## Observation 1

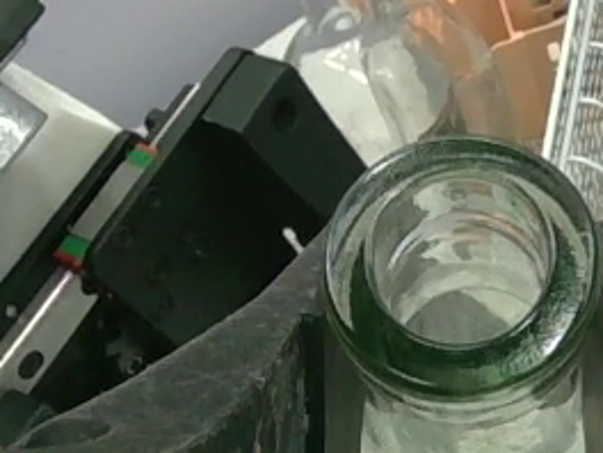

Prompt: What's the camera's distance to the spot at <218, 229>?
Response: 23.7 centimeters

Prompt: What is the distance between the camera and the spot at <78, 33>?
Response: 79.4 centimeters

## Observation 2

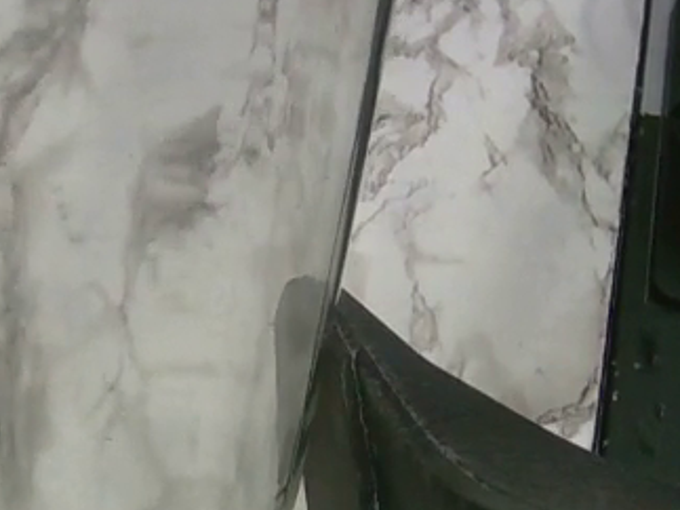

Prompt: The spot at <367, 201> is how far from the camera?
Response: 45.6 centimeters

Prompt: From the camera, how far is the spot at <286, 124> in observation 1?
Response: 23.0 centimeters

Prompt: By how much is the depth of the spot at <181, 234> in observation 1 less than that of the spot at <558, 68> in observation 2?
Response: 27.9 centimeters

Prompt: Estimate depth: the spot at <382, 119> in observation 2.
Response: 48.5 centimeters

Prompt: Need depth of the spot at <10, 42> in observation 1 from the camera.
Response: 18.4 centimeters

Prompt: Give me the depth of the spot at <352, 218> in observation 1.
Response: 12.6 centimeters

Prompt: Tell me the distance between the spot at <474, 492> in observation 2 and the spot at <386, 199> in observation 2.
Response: 38.5 centimeters

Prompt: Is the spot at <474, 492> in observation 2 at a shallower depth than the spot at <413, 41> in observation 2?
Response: yes

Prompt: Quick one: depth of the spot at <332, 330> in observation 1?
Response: 11.8 centimeters

